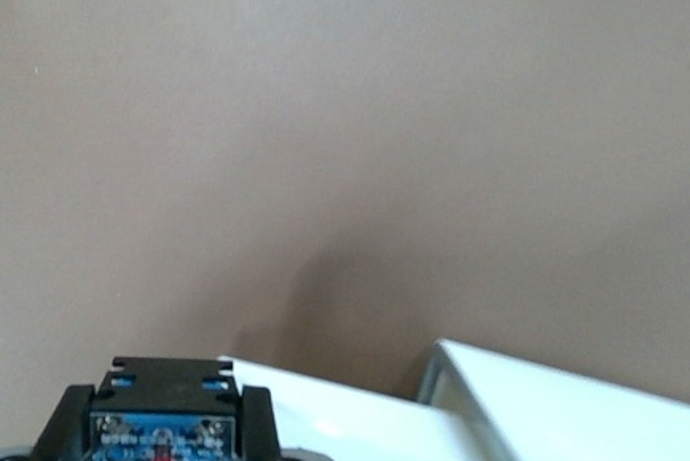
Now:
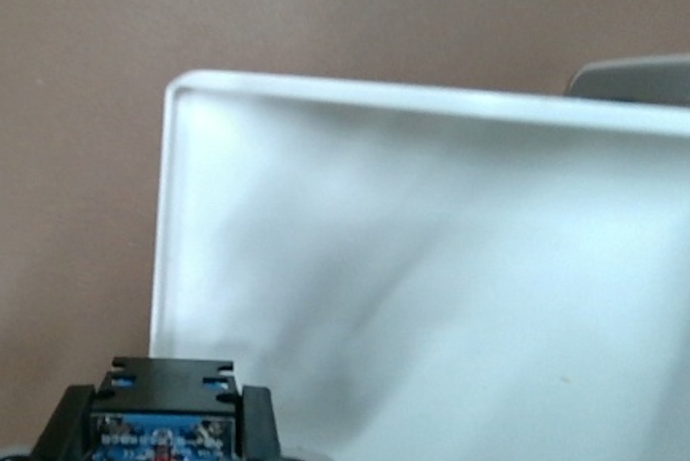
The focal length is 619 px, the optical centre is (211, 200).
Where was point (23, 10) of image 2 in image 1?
[117, 254]
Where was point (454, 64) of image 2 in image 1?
[371, 323]
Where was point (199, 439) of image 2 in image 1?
moved
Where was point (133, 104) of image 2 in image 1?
[177, 317]
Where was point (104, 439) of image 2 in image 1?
moved
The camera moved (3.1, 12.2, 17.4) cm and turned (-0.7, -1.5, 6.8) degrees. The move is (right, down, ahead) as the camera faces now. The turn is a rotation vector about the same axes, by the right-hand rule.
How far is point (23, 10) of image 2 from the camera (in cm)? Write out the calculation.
Same point in image 1: (117, 254)
Lens distortion: small
With the camera's turn undone = (117, 254) rotated by (0.7, 1.5, -6.8) degrees = (140, 256)
Disparity in y = 256 - 10 = 246 px
Pixels from centre = 256 - 200 = 56 px
Depth = (focal length * move down - pixels from centre * move ahead) / disparity = (619 * 12.2 - 56 * 17.4) / 246 = (7551.8 - 974.4) / 246 = 6577.4 / 246 = 26.7 cm
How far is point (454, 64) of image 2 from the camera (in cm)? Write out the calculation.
Same point in image 1: (371, 323)
Lens distortion: small
With the camera's turn undone = (371, 323) rotated by (0.7, 1.5, -6.8) degrees = (401, 295)
Disparity in y = 295 - 64 = 231 px
Pixels from centre = 295 - 200 = 95 px
Depth = (focal length * move down - pixels from centre * move ahead) / disparity = (619 * 12.2 - 95 * 17.4) / 231 = (7551.8 - 1653) / 231 = 5898.8 / 231 = 25.5 cm
